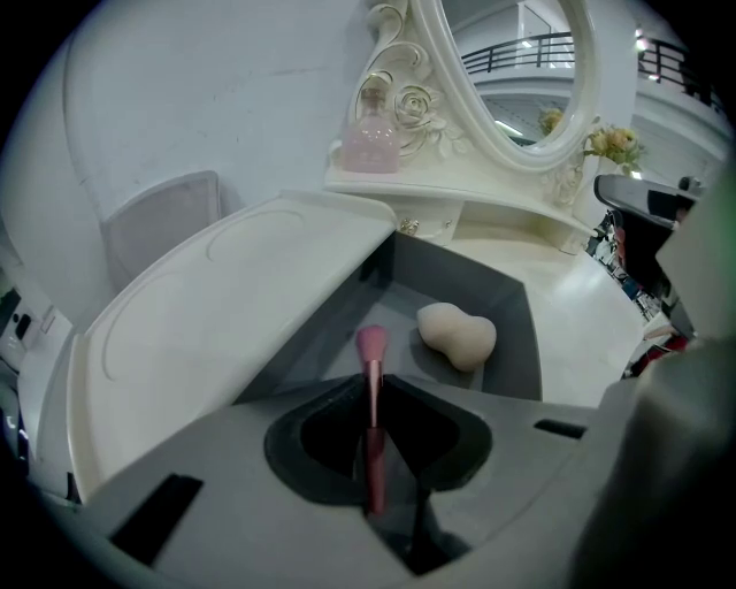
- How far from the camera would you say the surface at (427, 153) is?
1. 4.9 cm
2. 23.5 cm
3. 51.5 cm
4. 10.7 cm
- 2
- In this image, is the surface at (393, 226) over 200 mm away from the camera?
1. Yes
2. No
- 2
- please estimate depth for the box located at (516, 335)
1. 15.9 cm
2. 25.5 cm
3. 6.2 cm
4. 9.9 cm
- 4
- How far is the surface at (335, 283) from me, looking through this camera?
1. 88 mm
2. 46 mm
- 1
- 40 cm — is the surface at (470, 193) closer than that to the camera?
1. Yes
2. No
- 1
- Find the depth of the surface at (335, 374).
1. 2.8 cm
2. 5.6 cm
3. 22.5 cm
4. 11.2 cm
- 4
